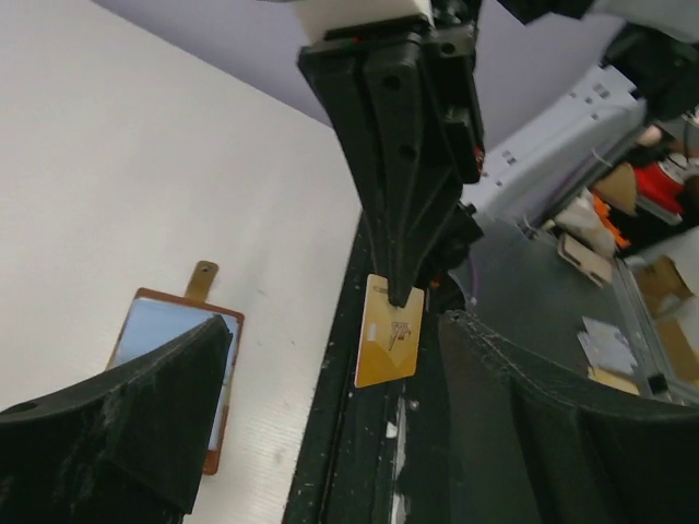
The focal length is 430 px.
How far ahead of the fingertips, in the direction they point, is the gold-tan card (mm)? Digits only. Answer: 33
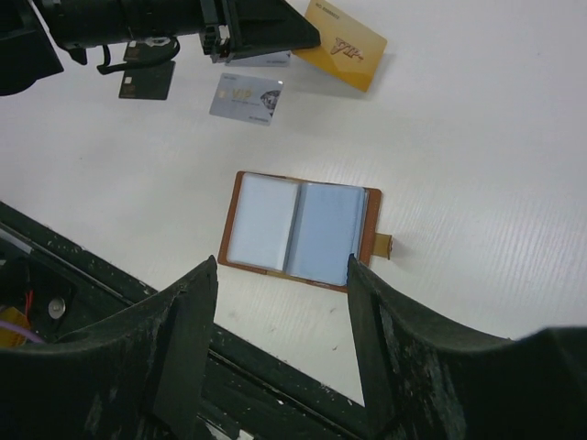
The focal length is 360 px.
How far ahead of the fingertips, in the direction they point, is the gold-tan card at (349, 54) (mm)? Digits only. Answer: 255
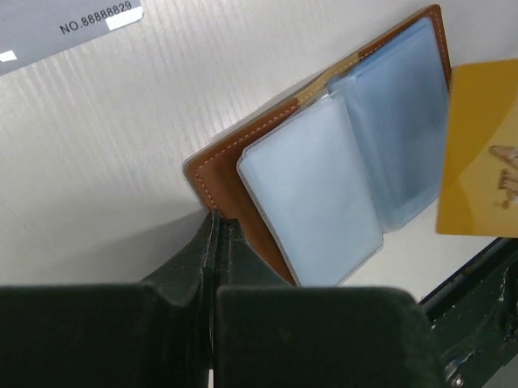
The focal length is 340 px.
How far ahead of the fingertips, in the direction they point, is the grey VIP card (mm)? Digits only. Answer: 25
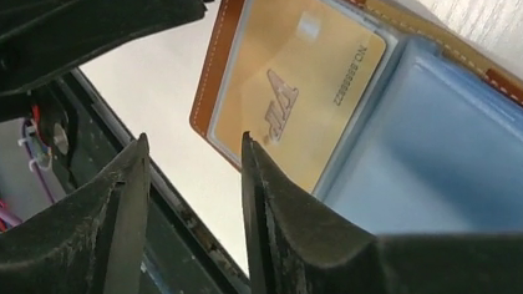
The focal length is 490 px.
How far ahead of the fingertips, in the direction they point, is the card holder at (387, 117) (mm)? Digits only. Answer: 12
